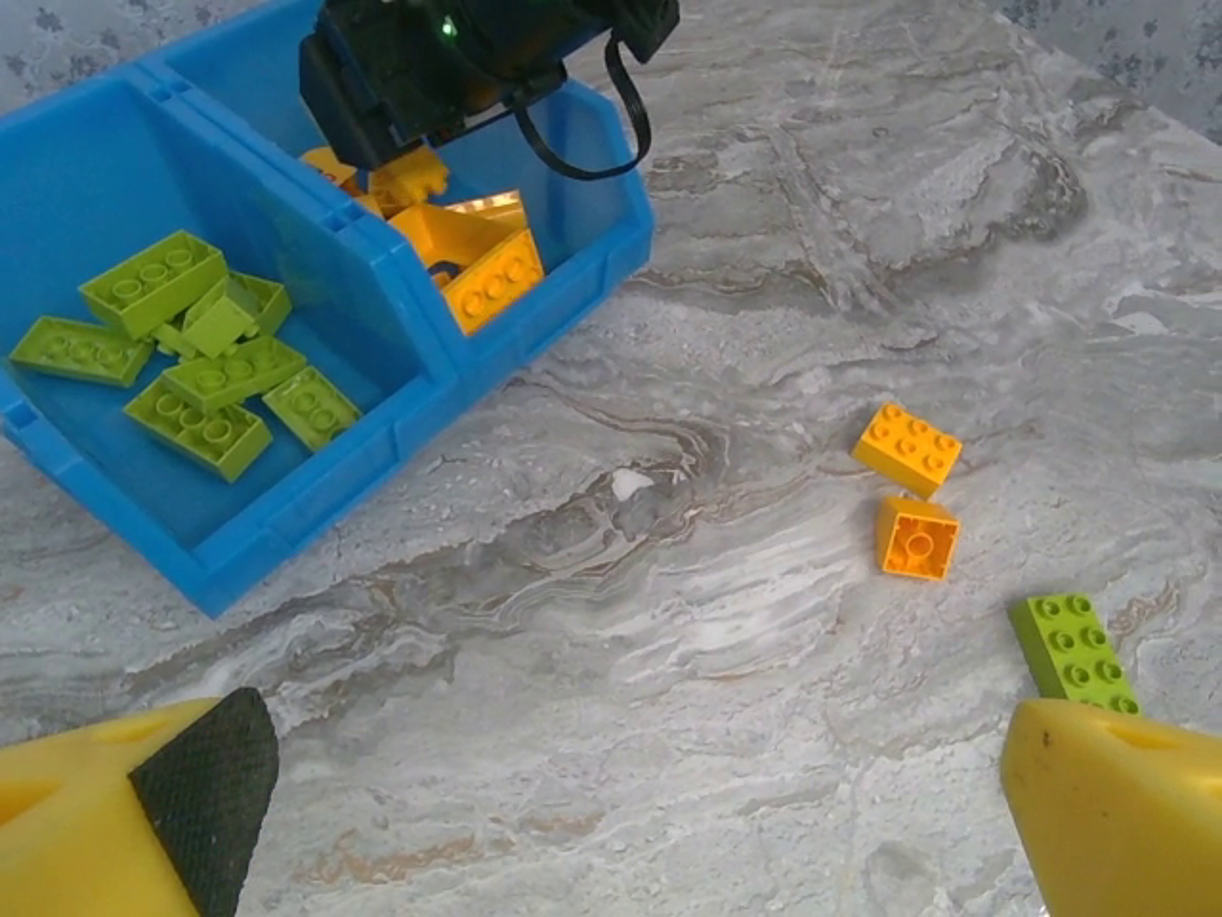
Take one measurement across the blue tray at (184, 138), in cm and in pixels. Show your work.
True size ≈ 24.8 cm
Edge pixels: (124, 66), (430, 437)
Size in pixels = √((430 - 124)² + (437 - 66)²) = 481 px
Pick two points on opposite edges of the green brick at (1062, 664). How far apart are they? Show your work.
True size ≈ 3.8 cm
Edge pixels: (1033, 679), (1109, 643)
Size in pixels = √((1109 - 1033)² + (679 - 643)²) = 84 px
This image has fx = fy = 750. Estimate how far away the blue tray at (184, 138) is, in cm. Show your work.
Depth = focal length · true size / size in pixels = 750 · 24.8 / 481 = 38.7 cm
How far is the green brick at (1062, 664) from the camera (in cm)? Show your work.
Depth = focal length · true size / size in pixels = 750 · 3.8 / 84 = 33.9 cm
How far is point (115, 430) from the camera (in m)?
0.395
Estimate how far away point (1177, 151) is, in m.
0.588
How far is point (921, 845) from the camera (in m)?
0.318
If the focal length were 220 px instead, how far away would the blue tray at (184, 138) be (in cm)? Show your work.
Depth = focal length · true size / size in pixels = 220 · 24.8 / 481 = 11.3 cm
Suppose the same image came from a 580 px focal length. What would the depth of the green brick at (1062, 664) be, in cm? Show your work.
Depth = focal length · true size / size in pixels = 580 · 3.8 / 84 = 26.2 cm
